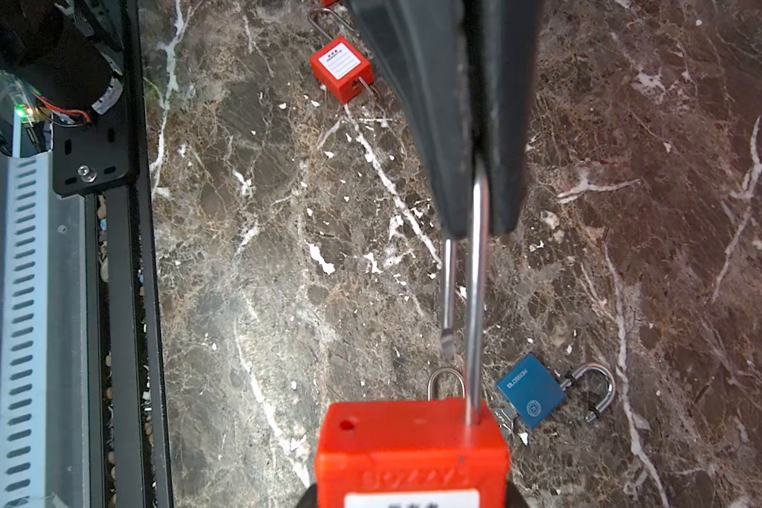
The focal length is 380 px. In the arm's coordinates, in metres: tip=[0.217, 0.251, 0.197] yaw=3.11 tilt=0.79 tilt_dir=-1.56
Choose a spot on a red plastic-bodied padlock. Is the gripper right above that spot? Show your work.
Red plastic-bodied padlock: at (412, 472)
Going straight down, the gripper lands at: (401, 501)
Gap right in the image ≈ 0.003 m
Gap up in the image ≈ 0.009 m
Image right, in the arm's axes = (cos(yaw), sin(yaw)) = (cos(3.11), sin(3.11)) = (-1.000, 0.032)
Image up, in the arm's axes = (-sin(yaw), cos(yaw)) = (-0.032, -1.000)
Move = gap right * image right + gap up * image up = 0.003 * (-1.000, 0.032) + 0.009 * (-0.032, -1.000) = (-0.003, -0.009) m
New position = tip + move = (0.217, 0.251) + (-0.003, -0.009) = (0.214, 0.242) m
Length of the move = sqrt((-0.003)^2 + (-0.009)^2) = 0.009 m
Lined up (within 0.02 m)? 0.009 < 0.02, so yes
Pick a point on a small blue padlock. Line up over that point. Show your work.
Small blue padlock: at (535, 392)
Going straight down, the gripper lands at: (401, 501)
Gap right in the image ≈ 0.085 m
Gap up in the image ≈ 0.035 m
Image right, in the arm's axes = (cos(yaw), sin(yaw)) = (cos(3.11), sin(3.11)) = (-1.000, 0.032)
Image up, in the arm's axes = (-sin(yaw), cos(yaw)) = (-0.032, -1.000)
Move = gap right * image right + gap up * image up = 0.085 * (-1.000, 0.032) + 0.035 * (-0.032, -1.000) = (-0.086, -0.032) m
New position = tip + move = (0.217, 0.251) + (-0.086, -0.032) = (0.131, 0.219) m
Length of the move = sqrt((-0.086)^2 + (-0.032)^2) = 0.092 m
Already lined up (within 0.02 m)? 0.092 >= 0.02, so no
